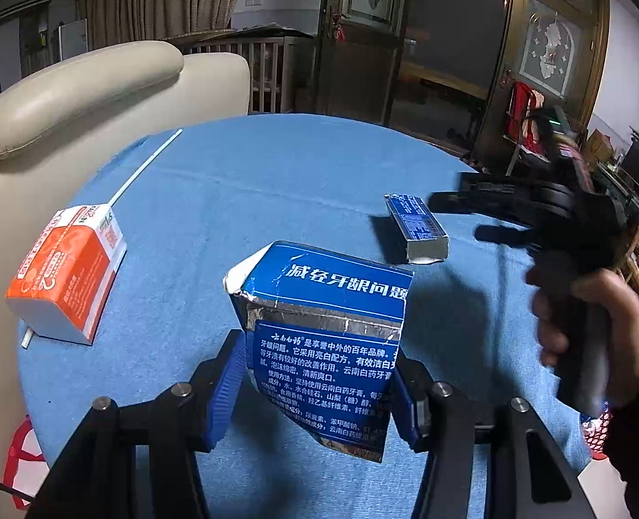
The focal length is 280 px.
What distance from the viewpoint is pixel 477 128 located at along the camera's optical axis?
2304 millimetres

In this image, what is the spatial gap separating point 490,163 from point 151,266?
9.832 feet

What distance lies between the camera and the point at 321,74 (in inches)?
64.56

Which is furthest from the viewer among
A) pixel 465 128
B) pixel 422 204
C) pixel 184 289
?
pixel 465 128

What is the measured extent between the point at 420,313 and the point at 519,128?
2.479 meters

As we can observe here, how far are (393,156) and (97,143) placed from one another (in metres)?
0.654

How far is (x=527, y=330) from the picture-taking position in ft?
0.920

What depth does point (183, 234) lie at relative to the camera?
331mm

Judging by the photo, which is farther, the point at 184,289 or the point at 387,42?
the point at 387,42

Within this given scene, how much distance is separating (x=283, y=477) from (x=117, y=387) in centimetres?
16.5

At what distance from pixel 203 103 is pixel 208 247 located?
627 mm

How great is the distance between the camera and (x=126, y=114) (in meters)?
0.463

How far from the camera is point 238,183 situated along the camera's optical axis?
1.406ft

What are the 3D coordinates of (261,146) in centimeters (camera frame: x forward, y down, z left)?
(54.5, -23.7, 12.0)

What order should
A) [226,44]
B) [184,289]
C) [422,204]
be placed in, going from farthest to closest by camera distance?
[226,44] → [422,204] → [184,289]

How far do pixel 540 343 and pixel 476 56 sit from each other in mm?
2934

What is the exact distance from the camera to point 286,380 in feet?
0.356

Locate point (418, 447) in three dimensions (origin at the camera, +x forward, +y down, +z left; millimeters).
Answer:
(66, 55, -30)

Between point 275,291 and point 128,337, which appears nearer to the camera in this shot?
point 275,291

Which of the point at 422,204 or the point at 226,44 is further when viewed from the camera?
the point at 226,44

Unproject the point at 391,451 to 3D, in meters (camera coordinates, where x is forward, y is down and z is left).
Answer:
(0.184, 0.156, -0.061)

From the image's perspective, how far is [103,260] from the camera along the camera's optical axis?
242mm

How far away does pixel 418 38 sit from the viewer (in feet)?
6.199
